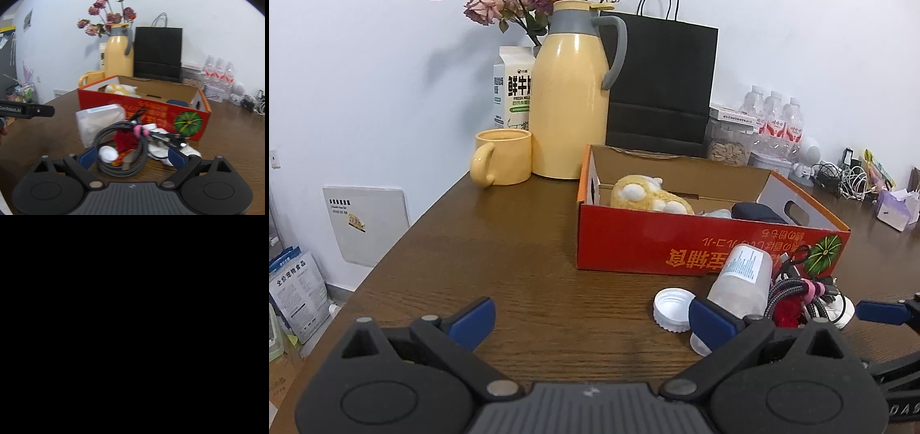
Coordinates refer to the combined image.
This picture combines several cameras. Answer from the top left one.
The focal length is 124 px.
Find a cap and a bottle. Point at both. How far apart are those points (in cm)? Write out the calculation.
Cap: at (108, 154), depth ~ 18.6 cm
Bottle: at (99, 122), depth ~ 20.0 cm
Gap across the image ~ 5.2 cm
Depth gap = 20.0 - 18.6 = 1.4 cm
Distance = sqrt(gap across the image**2 + depth gap**2) = sqrt(5.2**2 + 1.4**2) = 5.4 cm
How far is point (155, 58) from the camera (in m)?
0.56
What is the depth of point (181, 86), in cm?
40.5
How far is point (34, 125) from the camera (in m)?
0.27
